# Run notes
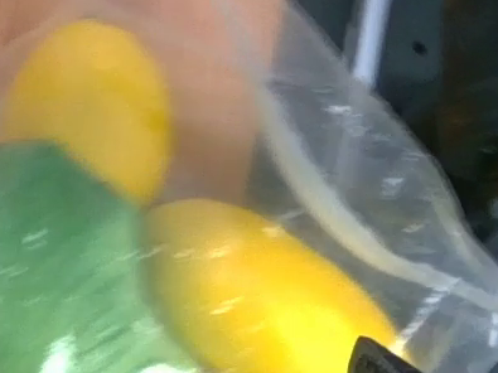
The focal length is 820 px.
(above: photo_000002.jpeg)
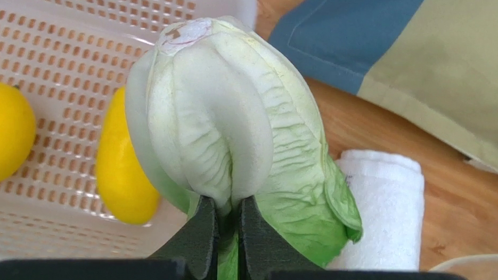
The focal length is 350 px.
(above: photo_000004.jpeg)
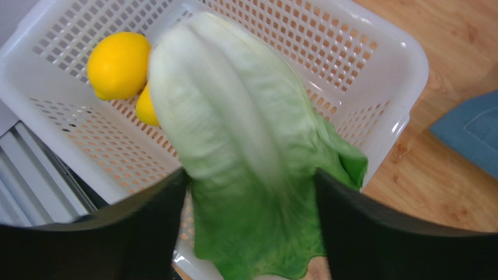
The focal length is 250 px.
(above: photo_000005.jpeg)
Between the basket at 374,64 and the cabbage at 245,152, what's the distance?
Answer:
6.6 inches
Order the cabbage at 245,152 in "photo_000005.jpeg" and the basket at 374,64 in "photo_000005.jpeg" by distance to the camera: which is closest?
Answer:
the cabbage
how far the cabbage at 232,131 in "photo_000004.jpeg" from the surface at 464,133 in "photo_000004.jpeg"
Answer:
13.2 inches
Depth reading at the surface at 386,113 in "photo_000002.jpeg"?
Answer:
15.4 inches
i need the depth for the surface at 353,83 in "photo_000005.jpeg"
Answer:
10.1 inches
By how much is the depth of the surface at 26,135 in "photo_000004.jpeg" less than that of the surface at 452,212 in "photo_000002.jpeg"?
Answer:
3.9 inches
